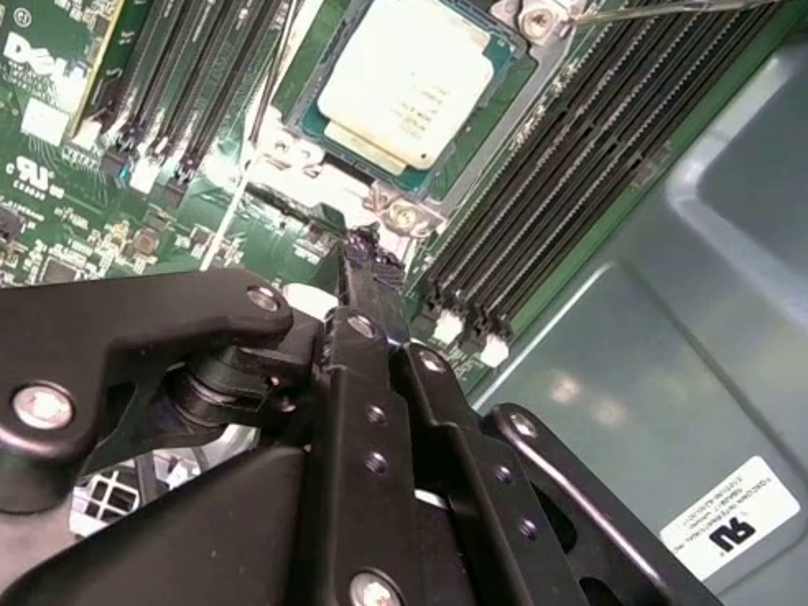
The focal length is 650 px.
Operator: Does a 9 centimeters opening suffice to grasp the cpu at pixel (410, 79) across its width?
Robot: Yes
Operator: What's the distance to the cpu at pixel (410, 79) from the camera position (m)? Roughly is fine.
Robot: ~0.19 meters
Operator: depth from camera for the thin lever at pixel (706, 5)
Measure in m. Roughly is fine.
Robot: ~0.14 meters
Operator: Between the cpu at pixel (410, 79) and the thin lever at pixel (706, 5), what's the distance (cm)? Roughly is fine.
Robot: ~8 centimeters
